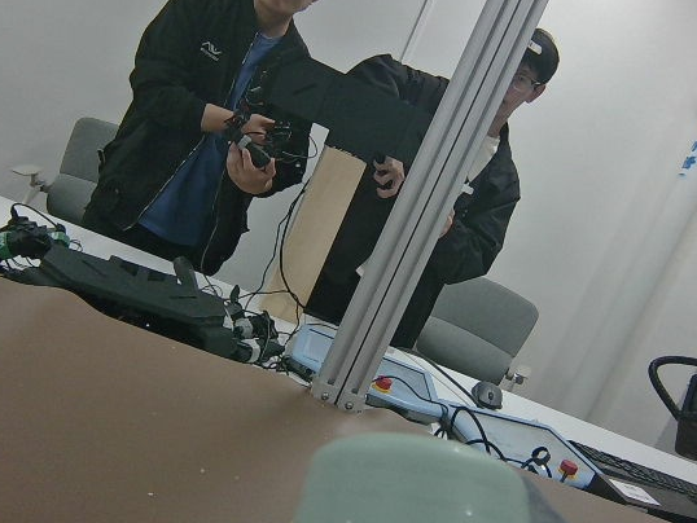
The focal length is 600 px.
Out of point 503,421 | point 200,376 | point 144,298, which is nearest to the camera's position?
point 200,376

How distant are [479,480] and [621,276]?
290.7cm

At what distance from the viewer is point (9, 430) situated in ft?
1.514

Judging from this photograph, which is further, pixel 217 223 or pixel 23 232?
pixel 217 223

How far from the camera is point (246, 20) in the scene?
154.8cm

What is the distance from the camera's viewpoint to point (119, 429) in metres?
0.524

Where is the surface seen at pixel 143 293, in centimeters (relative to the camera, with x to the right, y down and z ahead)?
(-27.0, 4.2, 79.7)

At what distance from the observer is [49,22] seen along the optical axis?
7.987 ft

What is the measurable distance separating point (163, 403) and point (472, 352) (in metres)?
2.121

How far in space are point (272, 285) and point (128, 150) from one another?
0.587 meters

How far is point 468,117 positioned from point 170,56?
3.535ft

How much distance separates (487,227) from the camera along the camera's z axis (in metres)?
1.650

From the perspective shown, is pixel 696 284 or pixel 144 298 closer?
pixel 144 298

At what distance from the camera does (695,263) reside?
238.1 centimetres

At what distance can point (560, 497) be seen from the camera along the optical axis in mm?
770

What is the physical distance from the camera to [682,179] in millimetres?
2429

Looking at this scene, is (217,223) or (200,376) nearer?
(200,376)

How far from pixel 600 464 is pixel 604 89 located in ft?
6.266

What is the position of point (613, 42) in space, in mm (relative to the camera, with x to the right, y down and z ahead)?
(1142, -947, 2561)

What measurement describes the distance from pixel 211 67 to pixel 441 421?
1050 mm

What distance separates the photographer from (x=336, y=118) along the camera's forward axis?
4.169 ft

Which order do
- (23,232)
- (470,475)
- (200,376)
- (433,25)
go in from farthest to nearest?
(433,25), (23,232), (200,376), (470,475)

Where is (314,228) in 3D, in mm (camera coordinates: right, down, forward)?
(-75, -73, 1320)
